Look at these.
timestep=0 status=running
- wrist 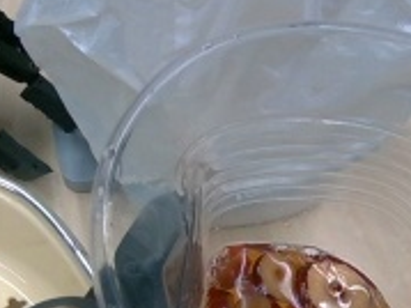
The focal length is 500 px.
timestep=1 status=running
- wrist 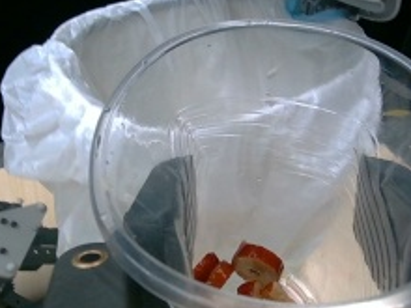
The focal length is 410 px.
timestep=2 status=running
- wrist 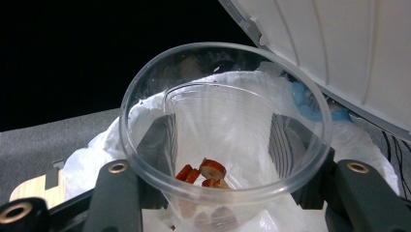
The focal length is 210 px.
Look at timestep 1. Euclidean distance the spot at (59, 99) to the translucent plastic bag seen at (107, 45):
110mm.
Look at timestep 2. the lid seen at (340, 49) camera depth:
134mm.
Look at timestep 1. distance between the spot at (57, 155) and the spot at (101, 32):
130mm.
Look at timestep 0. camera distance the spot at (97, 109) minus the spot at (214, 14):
68mm.
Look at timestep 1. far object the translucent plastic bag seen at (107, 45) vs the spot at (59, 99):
The translucent plastic bag seen at (107, 45).
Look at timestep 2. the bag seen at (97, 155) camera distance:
156mm.
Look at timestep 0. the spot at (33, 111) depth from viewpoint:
392mm.
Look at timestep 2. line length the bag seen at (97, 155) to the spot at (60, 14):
862mm.
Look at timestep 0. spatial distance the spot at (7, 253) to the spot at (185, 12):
118mm.
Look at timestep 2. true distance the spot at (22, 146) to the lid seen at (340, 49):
1561mm.
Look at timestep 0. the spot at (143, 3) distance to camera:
225mm.
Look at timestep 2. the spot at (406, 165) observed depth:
1146mm.
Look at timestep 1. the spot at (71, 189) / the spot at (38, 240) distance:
139mm.
